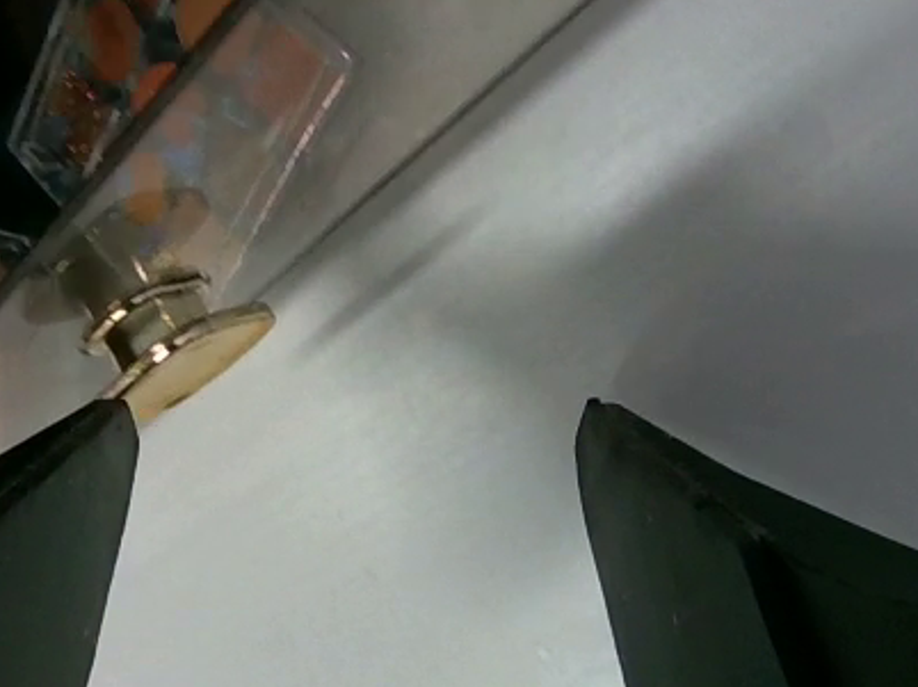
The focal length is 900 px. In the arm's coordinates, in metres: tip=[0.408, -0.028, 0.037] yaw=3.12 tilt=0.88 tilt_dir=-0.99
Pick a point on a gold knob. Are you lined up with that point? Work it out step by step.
Gold knob: at (172, 354)
Spot straight below the gripper: (447, 378)
Gap right in the image ≈ -0.032 m
Gap up in the image ≈ 0.009 m
Image right, in the arm's axes = (cos(yaw), sin(yaw)) = (cos(3.12), sin(3.12)) = (-1.000, 0.022)
Image up, in the arm's axes = (-sin(yaw), cos(yaw)) = (-0.022, -1.000)
Move = gap right × image right + gap up × image up = -0.032 × (-1.000, 0.022) + 0.009 × (-0.022, -1.000) = (0.032, -0.010) m
Target = tip + move = (0.408, -0.028) + (0.032, -0.010) = (0.440, -0.038) m
Length of the move = √(0.032² + (-0.010)²) = 0.034 m
Lined up (within 0.02 m)? 0.034 ≥ 0.02, so no
